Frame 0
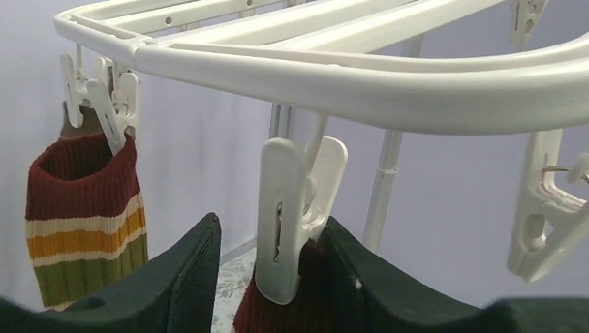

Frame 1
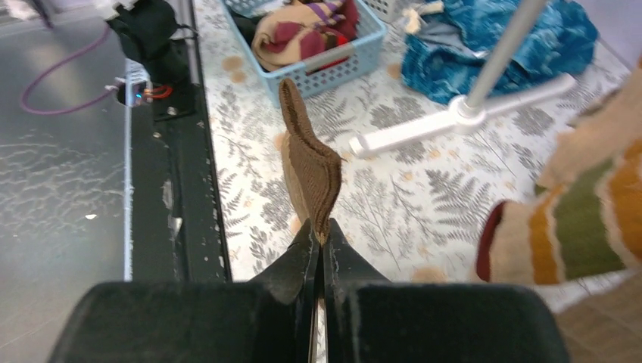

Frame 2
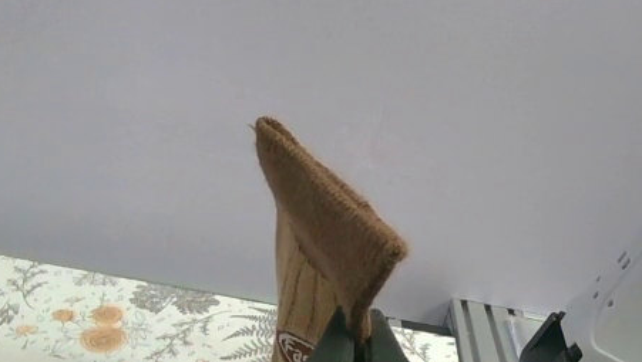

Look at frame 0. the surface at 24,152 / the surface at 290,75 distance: 0.45 m
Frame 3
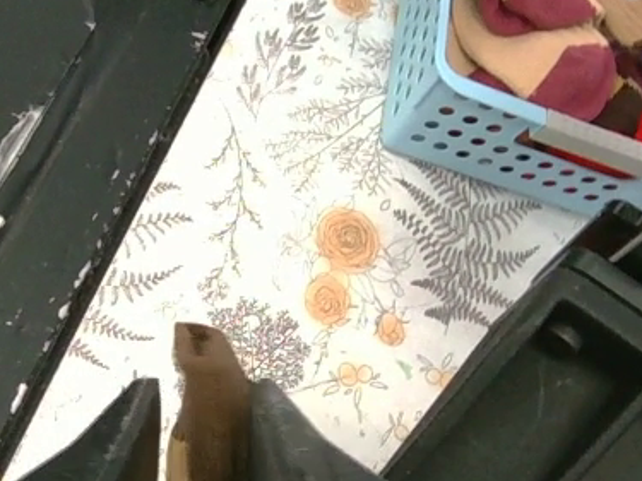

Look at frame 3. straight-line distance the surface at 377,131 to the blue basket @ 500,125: 0.08 m
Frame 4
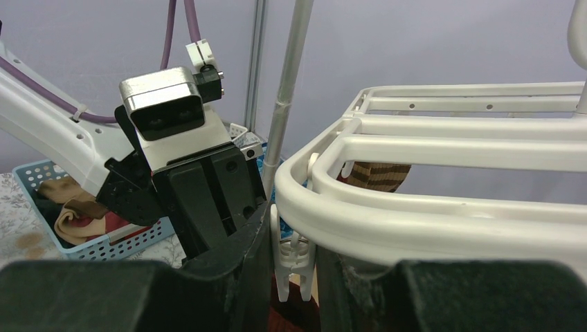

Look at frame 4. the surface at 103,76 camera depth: 0.76 m
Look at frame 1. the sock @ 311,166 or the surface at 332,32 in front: The sock @ 311,166
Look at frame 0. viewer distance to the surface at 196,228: 0.13 m
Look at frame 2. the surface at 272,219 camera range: 0.73 m
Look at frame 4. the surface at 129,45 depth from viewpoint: 0.76 m
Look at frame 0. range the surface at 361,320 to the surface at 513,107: 0.05 m
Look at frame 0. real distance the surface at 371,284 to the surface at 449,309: 0.02 m
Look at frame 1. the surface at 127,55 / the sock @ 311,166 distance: 0.55 m
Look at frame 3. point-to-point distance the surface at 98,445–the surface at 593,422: 0.09 m
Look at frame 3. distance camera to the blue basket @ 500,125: 0.43 m
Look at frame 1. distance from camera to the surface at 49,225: 0.47 m
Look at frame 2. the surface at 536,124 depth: 0.67 m
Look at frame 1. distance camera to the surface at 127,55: 0.52 m
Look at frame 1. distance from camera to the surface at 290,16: 0.55 m
